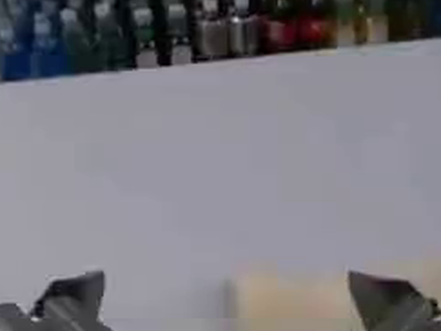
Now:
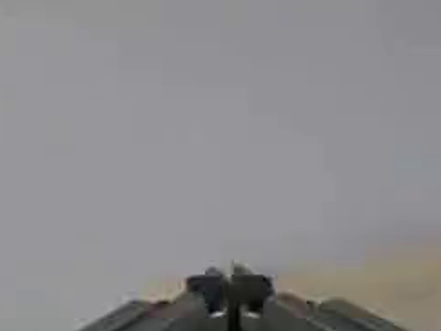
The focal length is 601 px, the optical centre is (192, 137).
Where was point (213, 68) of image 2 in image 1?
[324, 222]
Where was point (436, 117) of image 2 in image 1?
out of view
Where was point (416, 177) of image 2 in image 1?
out of view
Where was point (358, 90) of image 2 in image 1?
out of view
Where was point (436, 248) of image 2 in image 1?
out of view
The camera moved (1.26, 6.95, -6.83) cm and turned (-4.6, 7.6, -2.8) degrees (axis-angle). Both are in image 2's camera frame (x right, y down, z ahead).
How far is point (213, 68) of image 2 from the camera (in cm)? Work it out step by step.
Same point in image 1: (324, 222)
Lens distortion: small
With the camera's turn undone = (324, 222) rotated by (4.6, -7.6, 2.8) degrees = (239, 176)
Disparity in y = 176 - 68 = 108 px
Pixels from centre = 176 - 137 = 39 px
Depth = (focal length · move down - pixels from centre · move ahead) / disparity = (601 · 6.95 - 39 · (-6.83)) / 108 = (4176.95 - (-266.37)) / 108 = 4443.32 / 108 = 41.1 cm
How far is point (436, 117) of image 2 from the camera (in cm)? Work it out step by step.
Same point in image 1: out of view, so can't triangulate
Depth ≈ 37.2 cm
